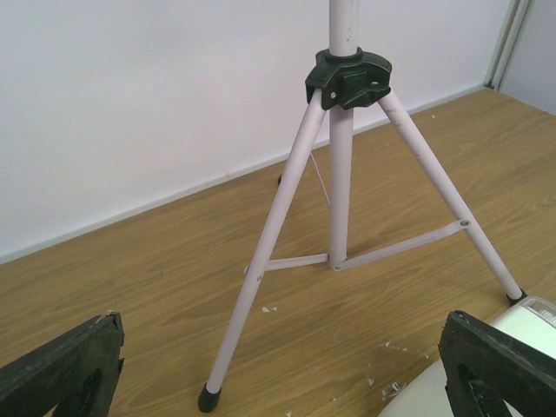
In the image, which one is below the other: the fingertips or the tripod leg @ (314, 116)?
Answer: In the image, the fingertips are below the tripod leg @ (314, 116).
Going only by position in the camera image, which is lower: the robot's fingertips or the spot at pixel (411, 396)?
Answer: In the camera image, the spot at pixel (411, 396) appears lower than the robot's fingertips.
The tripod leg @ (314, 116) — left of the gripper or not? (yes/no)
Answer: No
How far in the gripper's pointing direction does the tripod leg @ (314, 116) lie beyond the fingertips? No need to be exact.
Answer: The tripod leg @ (314, 116): 17 centimeters.
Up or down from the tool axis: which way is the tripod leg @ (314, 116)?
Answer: You'd move up.
